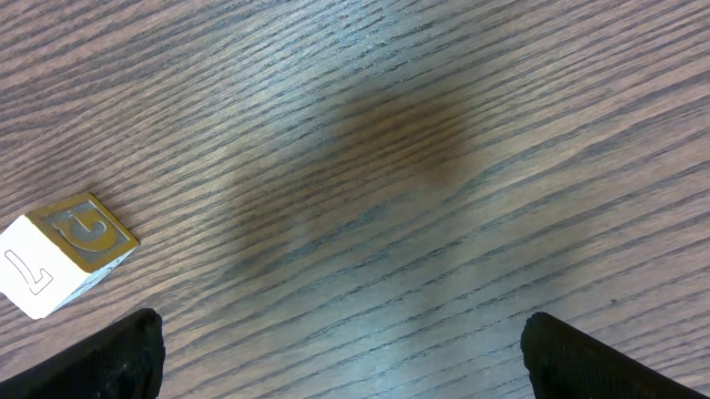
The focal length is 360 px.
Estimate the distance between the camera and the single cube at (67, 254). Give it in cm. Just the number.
12.2

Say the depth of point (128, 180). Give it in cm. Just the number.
14.4

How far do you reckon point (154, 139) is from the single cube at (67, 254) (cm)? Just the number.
5.0

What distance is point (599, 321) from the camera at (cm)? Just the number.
14.7

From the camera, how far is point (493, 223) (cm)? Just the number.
13.9

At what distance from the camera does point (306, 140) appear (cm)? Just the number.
13.6

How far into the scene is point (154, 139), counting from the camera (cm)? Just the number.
14.0

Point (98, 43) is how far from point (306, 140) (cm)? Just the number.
8.5

